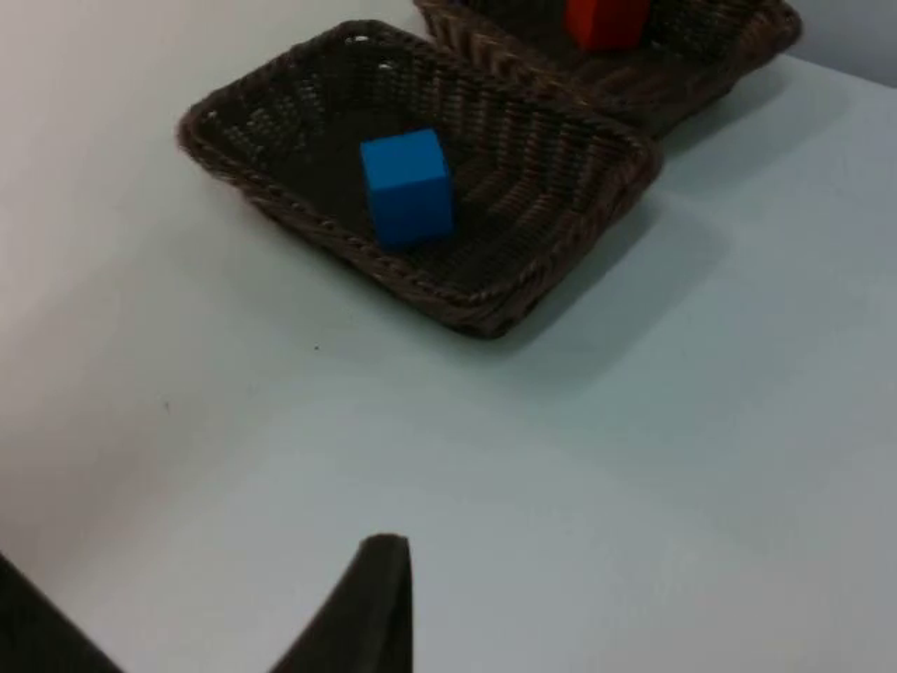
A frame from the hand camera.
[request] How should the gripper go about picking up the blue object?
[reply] From above, gripping two opposite sides
[request] Measure the width of the blue cube @ (x=408, y=187) from the image. Measure in m. No need to be exact. Digits only.
[reply] 0.05
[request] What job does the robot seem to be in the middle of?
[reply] Probably sorting blocks by colour
[request] Give the depth of the blue cube @ (x=408, y=187) relative to the camera. Measure in m. No need to be exact. Digits only.
[reply] 0.53
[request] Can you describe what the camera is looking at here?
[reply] Two dark brown woven baskets sit next to each other on a pale, smooth surface. The nearer one holds a blue block, and the other, partly cut off at the top, holds a red one. The dark tips of a gripper show at the lower left.
